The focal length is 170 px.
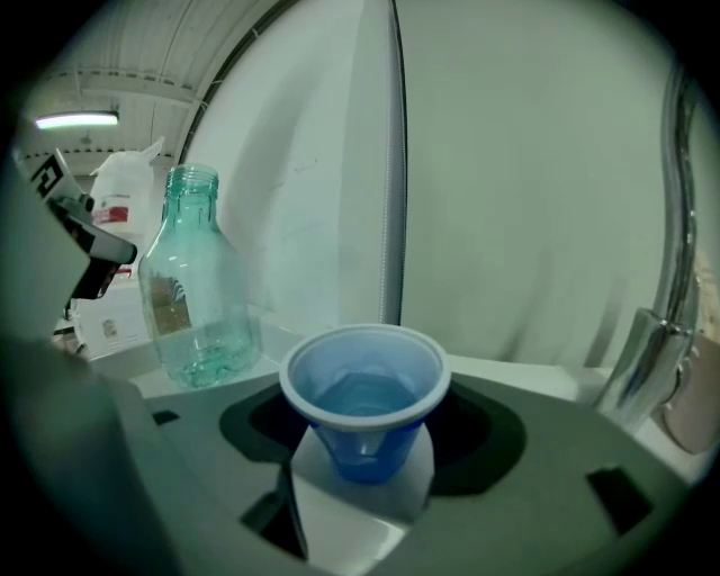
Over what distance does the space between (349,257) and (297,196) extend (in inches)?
4.33

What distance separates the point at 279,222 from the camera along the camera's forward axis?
219mm

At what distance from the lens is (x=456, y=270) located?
0.773 ft

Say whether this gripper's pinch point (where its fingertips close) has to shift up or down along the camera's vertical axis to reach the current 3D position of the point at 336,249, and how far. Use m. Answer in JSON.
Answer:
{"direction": "up", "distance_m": 0.092}

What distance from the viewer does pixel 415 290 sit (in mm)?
266

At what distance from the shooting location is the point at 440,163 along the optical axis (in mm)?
221

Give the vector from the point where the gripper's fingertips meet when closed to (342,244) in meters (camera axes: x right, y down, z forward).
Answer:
(-0.014, -0.097, 0.066)

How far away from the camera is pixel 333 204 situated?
16.8 cm

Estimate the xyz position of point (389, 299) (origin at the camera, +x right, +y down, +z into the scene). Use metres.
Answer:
(0.043, 0.021, 0.270)

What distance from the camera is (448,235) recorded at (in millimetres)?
234

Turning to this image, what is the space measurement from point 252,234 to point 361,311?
239mm

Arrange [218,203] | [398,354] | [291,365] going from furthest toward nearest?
[218,203], [398,354], [291,365]

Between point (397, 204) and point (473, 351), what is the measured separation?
0.27 metres

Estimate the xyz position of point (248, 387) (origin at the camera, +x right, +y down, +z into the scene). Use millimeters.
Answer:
(-47, 42, 56)

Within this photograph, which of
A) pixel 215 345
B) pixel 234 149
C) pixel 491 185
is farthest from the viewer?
pixel 234 149

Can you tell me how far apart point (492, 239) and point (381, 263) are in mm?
168

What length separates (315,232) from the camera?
18.4 cm

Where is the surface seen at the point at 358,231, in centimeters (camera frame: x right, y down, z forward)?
(-0.5, -6.4, 18.9)

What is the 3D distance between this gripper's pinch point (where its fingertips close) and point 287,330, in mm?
107

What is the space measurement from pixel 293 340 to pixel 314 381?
102 mm

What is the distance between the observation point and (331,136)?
0.16m

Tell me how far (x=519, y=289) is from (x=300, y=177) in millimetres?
340

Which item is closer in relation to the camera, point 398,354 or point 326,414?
point 326,414

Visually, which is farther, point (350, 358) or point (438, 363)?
point (350, 358)

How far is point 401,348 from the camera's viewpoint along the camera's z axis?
0.09 metres

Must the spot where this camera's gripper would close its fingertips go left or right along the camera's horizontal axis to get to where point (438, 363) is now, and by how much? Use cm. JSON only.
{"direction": "right", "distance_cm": 4.3}

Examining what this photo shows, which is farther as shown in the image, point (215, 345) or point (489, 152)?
point (489, 152)
